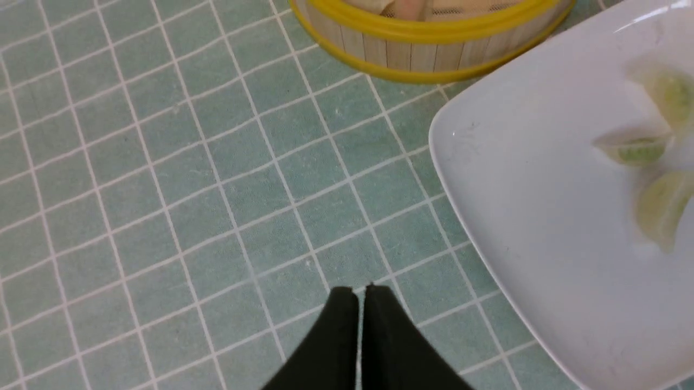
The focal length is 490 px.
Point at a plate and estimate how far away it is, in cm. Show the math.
Pixel: (598, 291)
Endpoints: (561, 33), (561, 368)
Span in the image = 368 - 33 = 335 px
Real span ≈ 24.1 cm
Distance = focal length × real span / span in the image = 490 × 24.1 / 335 = 35.3 cm
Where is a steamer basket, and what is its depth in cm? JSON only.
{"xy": [444, 49], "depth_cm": 34.4}
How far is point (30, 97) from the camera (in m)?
0.424
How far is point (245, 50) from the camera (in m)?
0.414
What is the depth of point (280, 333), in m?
0.358
